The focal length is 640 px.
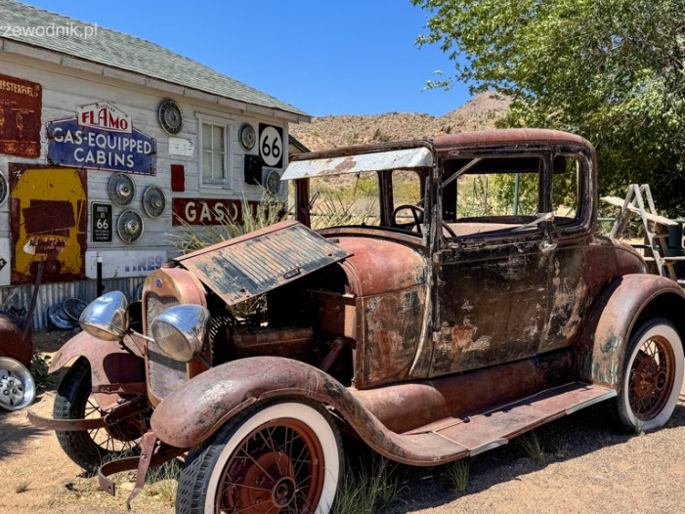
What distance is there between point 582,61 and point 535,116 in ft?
6.95

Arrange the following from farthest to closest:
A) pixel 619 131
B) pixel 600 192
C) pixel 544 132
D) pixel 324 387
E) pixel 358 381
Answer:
1. pixel 600 192
2. pixel 619 131
3. pixel 544 132
4. pixel 358 381
5. pixel 324 387

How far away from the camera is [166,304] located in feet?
11.2

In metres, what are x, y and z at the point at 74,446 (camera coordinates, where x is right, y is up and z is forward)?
(-1.64, -1.16, 3.91)

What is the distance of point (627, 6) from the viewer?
11348mm

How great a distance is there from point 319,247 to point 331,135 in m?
50.8

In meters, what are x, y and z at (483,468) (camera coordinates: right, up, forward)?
(0.88, -1.32, 3.94)

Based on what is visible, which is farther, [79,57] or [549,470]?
[79,57]

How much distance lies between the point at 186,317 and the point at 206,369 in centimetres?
40

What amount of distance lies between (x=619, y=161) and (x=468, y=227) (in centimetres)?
1002

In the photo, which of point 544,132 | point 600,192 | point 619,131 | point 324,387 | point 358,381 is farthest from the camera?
point 600,192

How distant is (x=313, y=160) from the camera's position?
426 cm

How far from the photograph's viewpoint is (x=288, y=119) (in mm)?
11985

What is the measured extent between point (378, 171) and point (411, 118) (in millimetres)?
56404

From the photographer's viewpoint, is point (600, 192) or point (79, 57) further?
point (600, 192)

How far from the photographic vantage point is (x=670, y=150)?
1229 centimetres

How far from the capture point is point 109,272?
9207mm

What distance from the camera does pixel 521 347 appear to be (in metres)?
4.18

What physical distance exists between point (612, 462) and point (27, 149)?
24.5ft

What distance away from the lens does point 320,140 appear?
49.6 metres

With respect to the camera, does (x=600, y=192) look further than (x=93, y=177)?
Yes

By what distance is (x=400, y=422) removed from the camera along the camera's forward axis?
3521mm

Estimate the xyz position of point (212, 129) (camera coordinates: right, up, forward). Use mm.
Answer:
(-2166, 2126, 10712)
